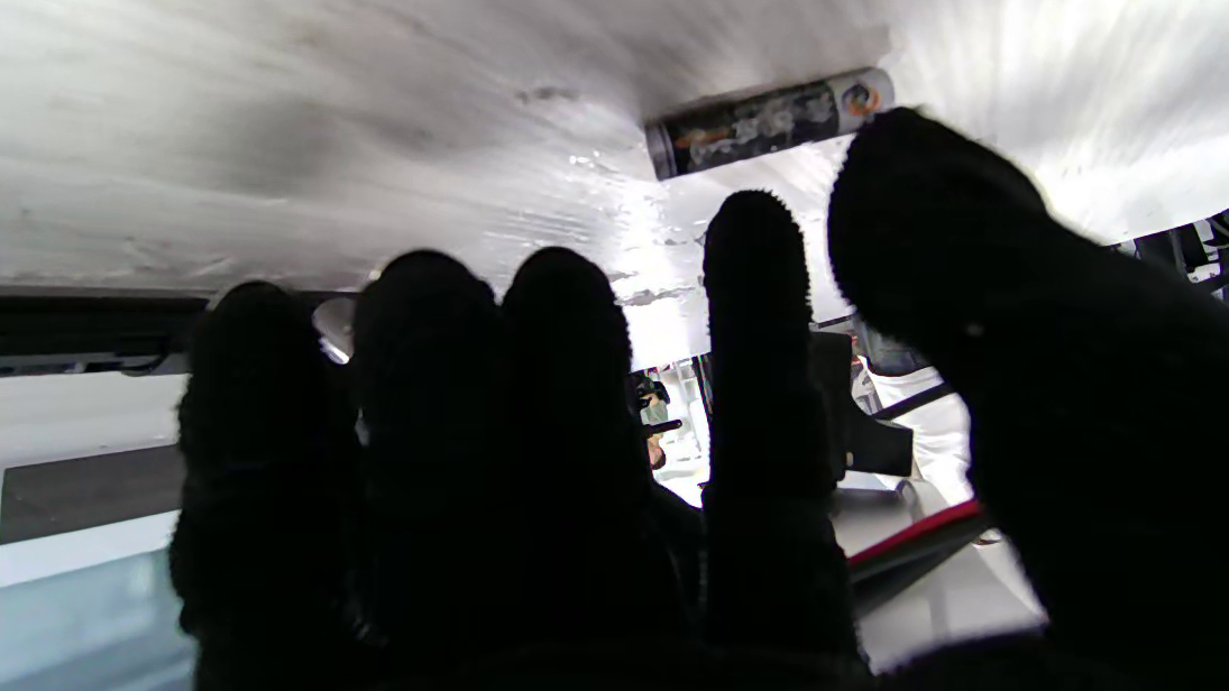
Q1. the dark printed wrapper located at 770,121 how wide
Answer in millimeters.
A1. 10 mm

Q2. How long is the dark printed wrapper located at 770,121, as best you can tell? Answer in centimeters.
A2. 4.3 cm

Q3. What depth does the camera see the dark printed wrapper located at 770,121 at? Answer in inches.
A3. 4.0 in

